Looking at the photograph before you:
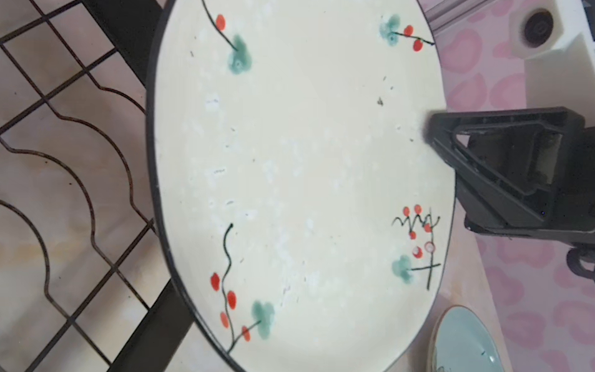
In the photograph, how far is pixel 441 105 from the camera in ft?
0.886

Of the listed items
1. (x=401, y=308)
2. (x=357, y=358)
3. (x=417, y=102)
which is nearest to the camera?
(x=357, y=358)

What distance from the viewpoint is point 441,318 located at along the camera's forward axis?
1.663ft

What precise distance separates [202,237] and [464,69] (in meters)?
0.777

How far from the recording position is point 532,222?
10.59 inches

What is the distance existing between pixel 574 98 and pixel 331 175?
0.188 m

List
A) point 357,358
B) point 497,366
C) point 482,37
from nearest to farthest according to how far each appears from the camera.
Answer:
point 357,358, point 497,366, point 482,37

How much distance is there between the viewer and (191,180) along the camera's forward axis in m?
0.127

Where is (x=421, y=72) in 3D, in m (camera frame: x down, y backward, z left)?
(-0.059, -0.251, -0.065)

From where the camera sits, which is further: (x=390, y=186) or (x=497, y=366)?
(x=497, y=366)

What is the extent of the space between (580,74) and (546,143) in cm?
4.9

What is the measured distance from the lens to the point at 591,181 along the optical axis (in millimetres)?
262

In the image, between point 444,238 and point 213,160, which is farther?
point 444,238

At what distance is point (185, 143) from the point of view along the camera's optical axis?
0.409ft

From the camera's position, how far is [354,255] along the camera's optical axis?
197 millimetres

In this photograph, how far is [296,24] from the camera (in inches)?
6.61

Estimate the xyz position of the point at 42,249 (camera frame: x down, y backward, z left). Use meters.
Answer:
(0.032, -0.202, 0.137)

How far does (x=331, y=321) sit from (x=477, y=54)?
2.398 ft

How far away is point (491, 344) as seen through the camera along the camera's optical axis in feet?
1.920

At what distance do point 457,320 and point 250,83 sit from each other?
474 mm

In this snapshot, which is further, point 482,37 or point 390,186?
point 482,37

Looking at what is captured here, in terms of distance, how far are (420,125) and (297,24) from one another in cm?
11.1

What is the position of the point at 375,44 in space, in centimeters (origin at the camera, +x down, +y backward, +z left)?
(-6.4, -21.6, -3.5)
